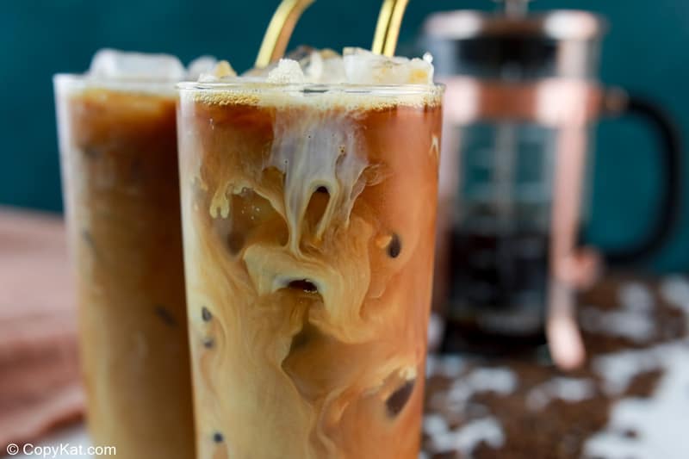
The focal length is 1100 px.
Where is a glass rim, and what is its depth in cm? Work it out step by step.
Location: (312, 87)
Edge pixels: (177, 84), (443, 89)
Apparent span = √((443 - 177)² + (89 - 84)²) = 266 px
Actual span ≈ 7.9 cm
Depth = focal length × actual span / apparent span = 1100 × 7.9 / 266 = 32.7 cm
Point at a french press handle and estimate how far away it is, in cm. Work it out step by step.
Location: (667, 170)
Edge pixels: (645, 98), (655, 251)
Apparent span = √((655 - 645)² + (251 - 98)²) = 153 px
Actual span ≈ 8.5 cm
Depth = focal length × actual span / apparent span = 1100 × 8.5 / 153 = 61.1 cm
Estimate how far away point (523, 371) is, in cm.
56.9
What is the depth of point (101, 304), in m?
0.41
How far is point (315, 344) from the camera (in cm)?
33.9
